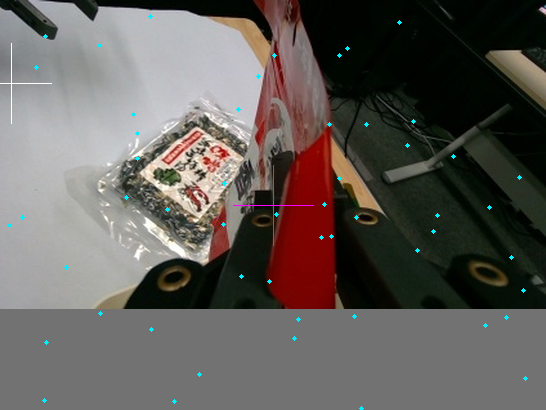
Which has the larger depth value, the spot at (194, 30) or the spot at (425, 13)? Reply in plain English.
The farther one is the spot at (425, 13).

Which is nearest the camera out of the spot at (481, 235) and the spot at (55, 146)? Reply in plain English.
Closer: the spot at (55, 146)

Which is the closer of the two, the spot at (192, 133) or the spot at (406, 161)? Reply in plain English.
The spot at (192, 133) is nearer.

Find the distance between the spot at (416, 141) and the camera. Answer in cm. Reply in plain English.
About 183.4 cm from the camera.

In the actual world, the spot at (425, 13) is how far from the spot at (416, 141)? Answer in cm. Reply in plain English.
The distance is about 100.9 cm.

